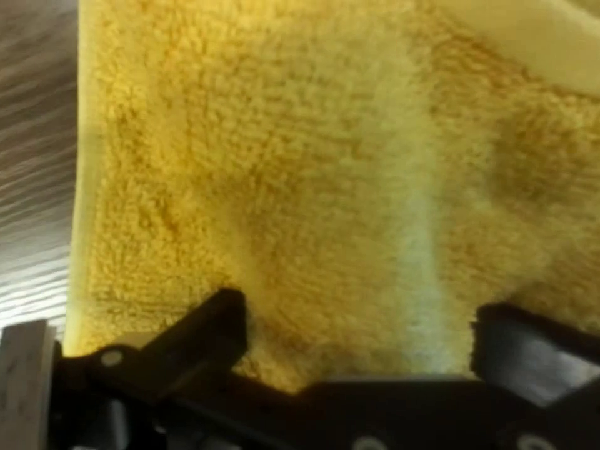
* **the surface at 24,294/the surface at 154,189 farther from lens:** The surface at 24,294.
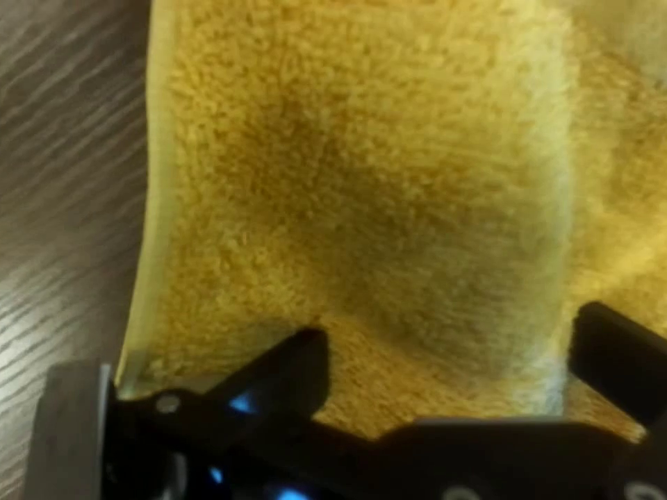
* **the surface at 388,473/the surface at 121,229 farther from lens:** The surface at 121,229.
